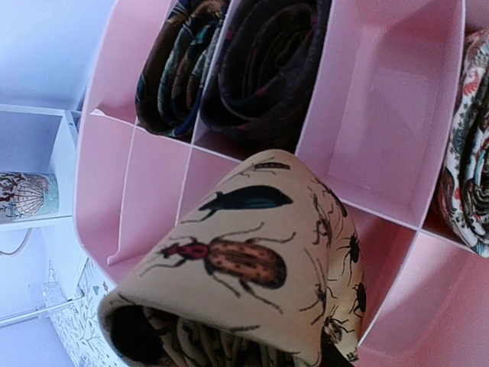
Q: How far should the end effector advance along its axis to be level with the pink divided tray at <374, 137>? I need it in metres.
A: 0.082 metres
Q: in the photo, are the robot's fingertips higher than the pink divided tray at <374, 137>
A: no
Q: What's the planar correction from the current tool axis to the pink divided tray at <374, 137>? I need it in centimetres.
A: 7.9 centimetres to the right, 5.0 centimetres up
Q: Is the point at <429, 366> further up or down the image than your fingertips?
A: down
